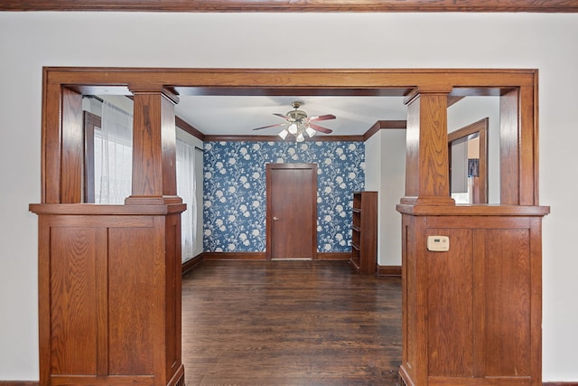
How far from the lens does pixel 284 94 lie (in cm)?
190

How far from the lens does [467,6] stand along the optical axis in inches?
68.2

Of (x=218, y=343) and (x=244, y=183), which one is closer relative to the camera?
(x=218, y=343)

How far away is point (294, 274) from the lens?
4.73m

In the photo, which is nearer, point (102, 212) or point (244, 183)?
point (102, 212)

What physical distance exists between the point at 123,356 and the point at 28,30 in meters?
2.05

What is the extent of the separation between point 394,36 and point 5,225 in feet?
8.60

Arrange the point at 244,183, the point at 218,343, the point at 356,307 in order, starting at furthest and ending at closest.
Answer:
the point at 244,183
the point at 356,307
the point at 218,343

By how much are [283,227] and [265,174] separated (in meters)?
1.12

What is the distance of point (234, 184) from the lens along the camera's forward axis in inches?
225

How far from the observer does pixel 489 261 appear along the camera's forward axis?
171 centimetres

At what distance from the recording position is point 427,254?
1709 millimetres

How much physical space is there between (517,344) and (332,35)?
2.15 m

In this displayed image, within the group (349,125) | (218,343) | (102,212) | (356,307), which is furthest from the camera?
(349,125)

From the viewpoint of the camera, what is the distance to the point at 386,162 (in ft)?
15.4

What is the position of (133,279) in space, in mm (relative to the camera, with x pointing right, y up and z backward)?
(-922, -513, -1716)

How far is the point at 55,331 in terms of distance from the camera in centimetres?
173

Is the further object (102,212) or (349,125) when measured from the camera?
(349,125)

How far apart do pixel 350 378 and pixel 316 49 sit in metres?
2.22

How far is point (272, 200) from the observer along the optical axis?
5773 mm

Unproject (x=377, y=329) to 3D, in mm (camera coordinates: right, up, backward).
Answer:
(840, -1302, -2768)

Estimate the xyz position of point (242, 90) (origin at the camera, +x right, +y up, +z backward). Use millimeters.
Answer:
(-290, 637, -1809)

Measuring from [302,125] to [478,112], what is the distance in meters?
1.90
